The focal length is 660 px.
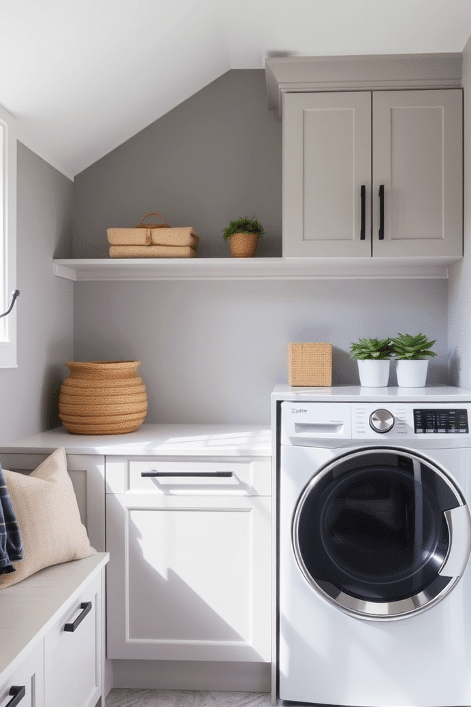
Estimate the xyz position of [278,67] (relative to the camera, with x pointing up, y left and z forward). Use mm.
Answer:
(1087, -166, 2639)

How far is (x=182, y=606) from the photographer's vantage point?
7.37 ft

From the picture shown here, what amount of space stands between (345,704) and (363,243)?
1665mm

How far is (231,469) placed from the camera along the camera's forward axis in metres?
2.27

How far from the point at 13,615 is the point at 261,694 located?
1.10m

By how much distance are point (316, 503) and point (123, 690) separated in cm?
99

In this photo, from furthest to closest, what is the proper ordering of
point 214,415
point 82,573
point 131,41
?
1. point 214,415
2. point 131,41
3. point 82,573

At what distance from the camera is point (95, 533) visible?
2.28 metres

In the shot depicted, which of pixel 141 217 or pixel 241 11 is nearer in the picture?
pixel 241 11

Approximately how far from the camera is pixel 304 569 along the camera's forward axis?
213 centimetres

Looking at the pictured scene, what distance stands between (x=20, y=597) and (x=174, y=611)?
0.70 metres

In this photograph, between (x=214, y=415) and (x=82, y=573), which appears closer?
(x=82, y=573)

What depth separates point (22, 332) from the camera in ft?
8.16

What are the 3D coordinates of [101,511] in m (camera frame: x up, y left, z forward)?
(-0.55, 0.46, 2.28)

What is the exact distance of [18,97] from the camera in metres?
2.27

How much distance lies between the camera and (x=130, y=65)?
2.49 m

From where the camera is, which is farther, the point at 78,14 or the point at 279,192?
the point at 279,192

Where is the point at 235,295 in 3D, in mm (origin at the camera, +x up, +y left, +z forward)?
(249, 0, 2955)

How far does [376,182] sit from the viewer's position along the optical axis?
259 cm

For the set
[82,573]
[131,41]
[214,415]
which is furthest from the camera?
[214,415]

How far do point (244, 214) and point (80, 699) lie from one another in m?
2.01

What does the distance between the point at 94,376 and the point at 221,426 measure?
0.59 metres

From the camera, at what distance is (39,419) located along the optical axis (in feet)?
8.73
